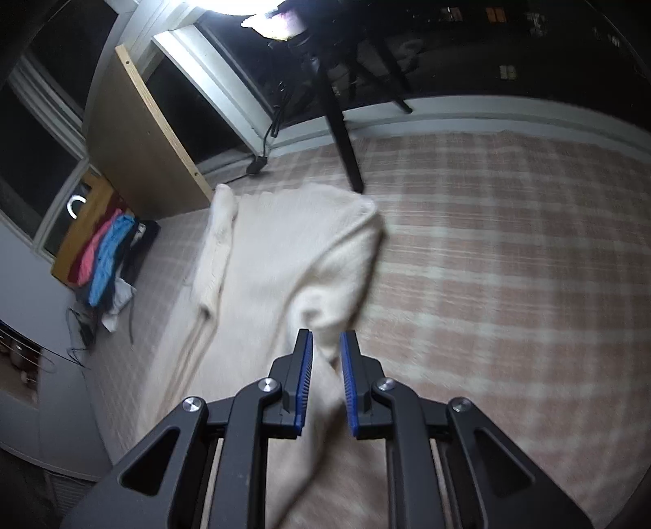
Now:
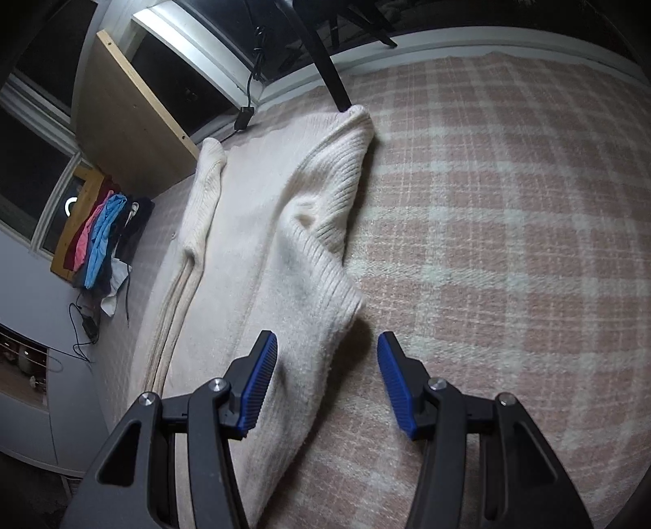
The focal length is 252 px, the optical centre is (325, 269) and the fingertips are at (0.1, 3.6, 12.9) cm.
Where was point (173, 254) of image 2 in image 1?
[186, 302]
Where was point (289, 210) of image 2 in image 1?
[300, 301]
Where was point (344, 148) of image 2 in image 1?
[354, 251]
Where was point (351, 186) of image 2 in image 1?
[357, 290]
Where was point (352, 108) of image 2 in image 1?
[364, 201]
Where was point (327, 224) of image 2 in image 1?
[333, 326]
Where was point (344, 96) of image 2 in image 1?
[355, 170]
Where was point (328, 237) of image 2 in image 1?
[332, 334]
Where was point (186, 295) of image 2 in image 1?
[201, 346]
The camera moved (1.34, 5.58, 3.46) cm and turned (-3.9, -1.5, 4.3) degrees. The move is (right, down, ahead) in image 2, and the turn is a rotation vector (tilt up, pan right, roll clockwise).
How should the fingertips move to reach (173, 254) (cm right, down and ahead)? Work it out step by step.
In image 1: (186, 302)
Lens distortion: too large to triangulate
Estimated depth ≈ 27.0 cm
Right of the camera ≈ -18.9 cm
Down from the camera ≈ -1.8 cm
From the fingertips = (right, down, depth) - fingertips = (-18.9, -1.8, 27.0) - (0.1, 3.6, 12.9) = (-19.0, -5.4, 14.1) cm
Between the fingers? no
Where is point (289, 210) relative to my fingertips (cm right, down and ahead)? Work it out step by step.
In image 1: (300, 301)
Lens distortion: small
Without the rotation = (300, 301) rotated by (3.9, 1.5, -4.3) degrees = (309, 285)
Shift in y = 285 - 210 = 75 px
Pixels from centre = 285 - 269 = 16 px
Depth = (focal length × move down - pixels from centre × move ahead) / shift = (252 × 5.58 - 16 × 3.46) / 75 = (1406.16 - 55.36) / 75 = 1350.8 / 75 = 18.0 cm
Right of the camera ≈ -2.7 cm
Down from the camera ≈ -4.3 cm
From the fingertips = (right, down, depth) - fingertips = (-2.7, -4.3, 18.0) - (0.1, 3.6, 12.9) = (-2.8, -7.9, 5.1) cm
Between the fingers? no
